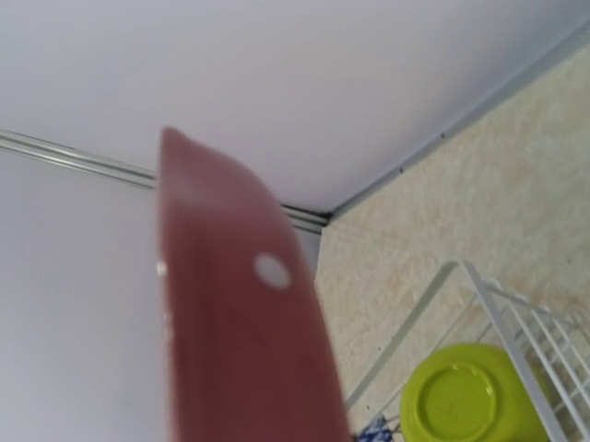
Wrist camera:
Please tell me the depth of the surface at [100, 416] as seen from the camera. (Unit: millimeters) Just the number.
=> 728
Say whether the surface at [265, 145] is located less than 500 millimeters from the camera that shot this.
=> no
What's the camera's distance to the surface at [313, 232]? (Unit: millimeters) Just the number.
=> 963
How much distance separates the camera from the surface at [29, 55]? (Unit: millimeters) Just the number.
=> 567
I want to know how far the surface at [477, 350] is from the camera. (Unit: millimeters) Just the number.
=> 307
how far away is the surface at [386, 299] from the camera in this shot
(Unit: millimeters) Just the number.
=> 615
